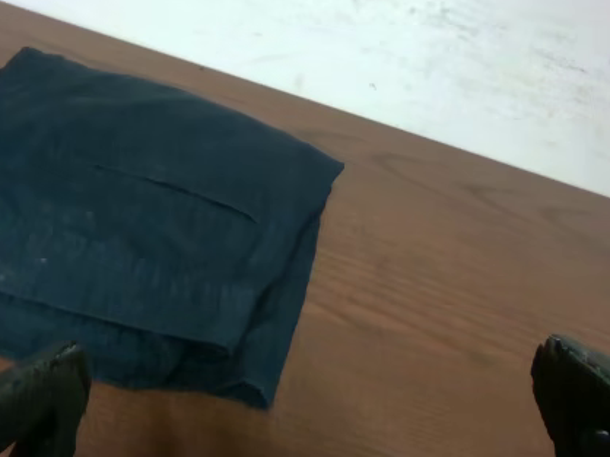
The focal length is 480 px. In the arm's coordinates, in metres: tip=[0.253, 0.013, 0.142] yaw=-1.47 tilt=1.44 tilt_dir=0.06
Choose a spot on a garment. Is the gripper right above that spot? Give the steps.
Garment: pixel (80, 208)
Where the gripper would land: below the image
Offset right in the image ≈ -0.104 m
Offset up in the image ≈ 0.159 m
Image right, in the arm's axes = (cos(yaw), sin(yaw)) = (cos(-1.47), sin(-1.47)) = (0.101, -0.995)
Image up, in the arm's axes = (-sin(yaw), cos(yaw)) = (0.995, 0.101)
Move = offset right × image right + offset up × image up = -0.104 × (0.101, -0.995) + 0.159 × (0.995, 0.101) = (0.148, 0.120) m
Target = tip + move = (0.253, 0.013) + (0.148, 0.120) = (0.401, 0.133) m
Distance to move = √(0.148² + 0.120²) = 0.191 m
Lined up (within 0.02 m)? 0.191 ≥ 0.02, so no
